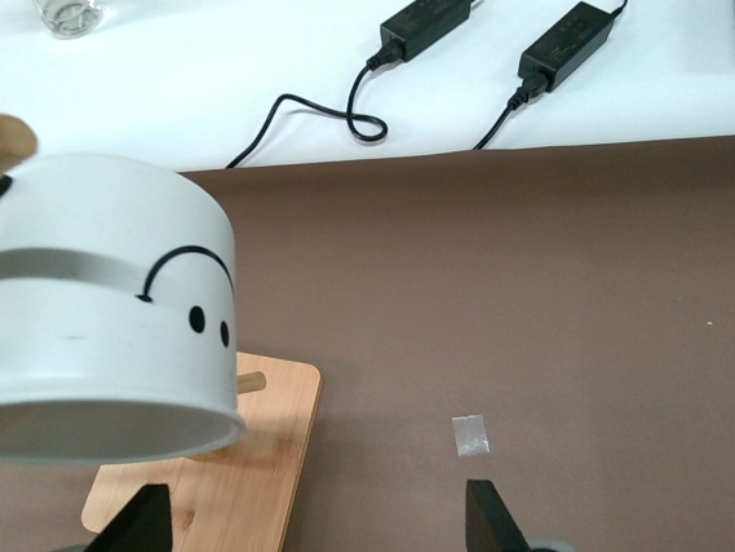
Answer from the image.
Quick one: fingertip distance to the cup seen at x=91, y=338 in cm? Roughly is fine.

approx. 9 cm

